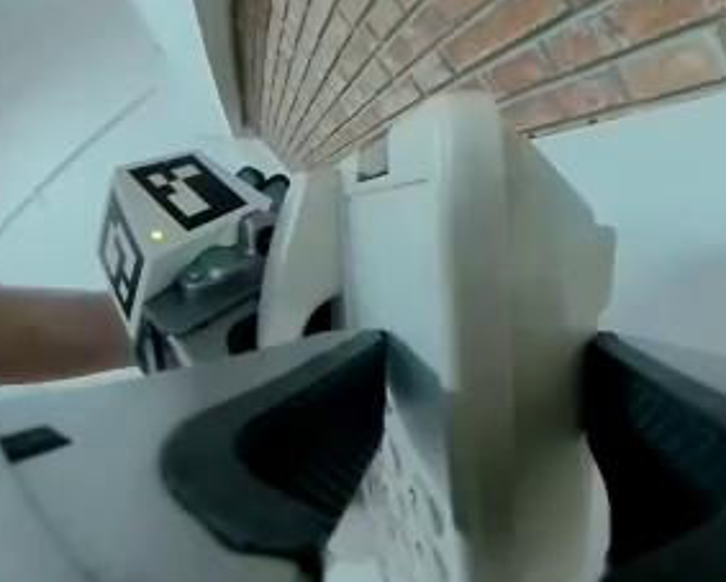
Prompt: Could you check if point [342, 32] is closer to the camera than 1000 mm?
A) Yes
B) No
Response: A

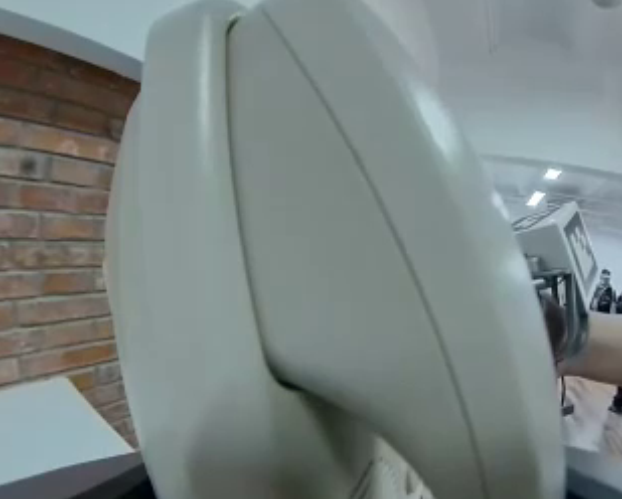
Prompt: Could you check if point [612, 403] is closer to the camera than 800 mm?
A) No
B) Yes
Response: A

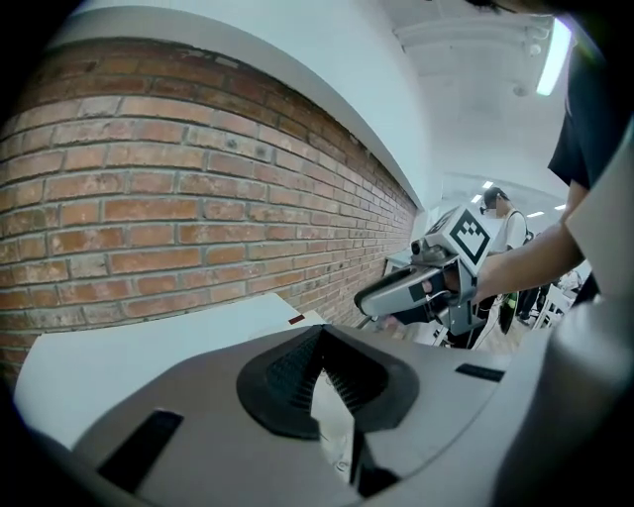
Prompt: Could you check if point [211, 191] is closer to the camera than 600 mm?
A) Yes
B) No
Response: A

